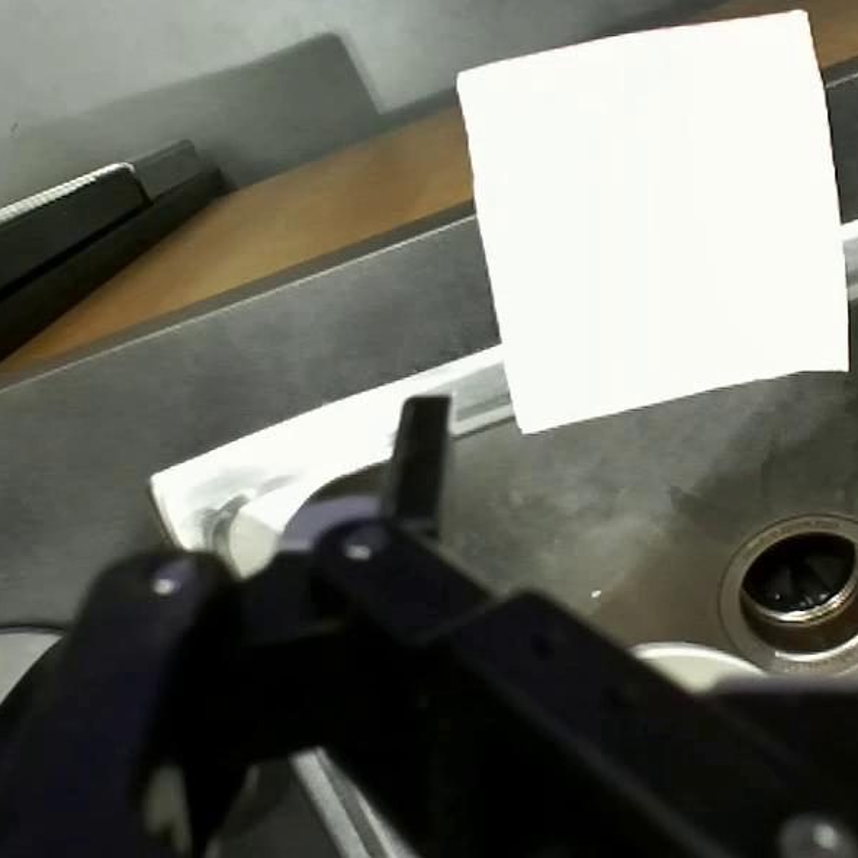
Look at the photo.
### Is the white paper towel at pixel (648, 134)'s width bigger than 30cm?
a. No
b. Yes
a

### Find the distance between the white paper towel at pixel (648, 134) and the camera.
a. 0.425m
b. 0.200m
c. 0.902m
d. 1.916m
a

